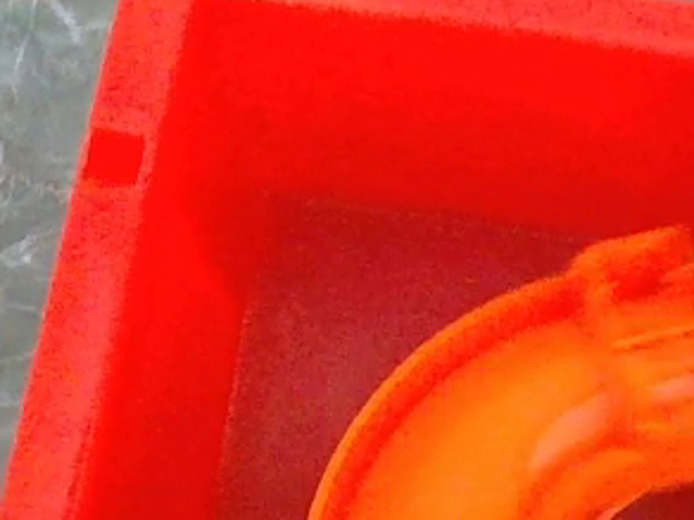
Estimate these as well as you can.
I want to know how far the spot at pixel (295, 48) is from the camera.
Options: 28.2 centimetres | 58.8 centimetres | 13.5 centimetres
13.5 centimetres
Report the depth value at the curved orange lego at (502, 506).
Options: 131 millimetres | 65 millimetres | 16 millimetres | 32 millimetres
131 millimetres
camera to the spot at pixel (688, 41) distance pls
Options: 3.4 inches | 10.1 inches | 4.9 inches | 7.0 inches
4.9 inches
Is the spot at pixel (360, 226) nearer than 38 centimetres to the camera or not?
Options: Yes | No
Yes
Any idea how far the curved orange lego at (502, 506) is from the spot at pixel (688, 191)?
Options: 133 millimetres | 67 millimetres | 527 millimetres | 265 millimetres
67 millimetres
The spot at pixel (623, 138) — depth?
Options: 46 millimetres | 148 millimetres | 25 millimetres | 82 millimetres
148 millimetres
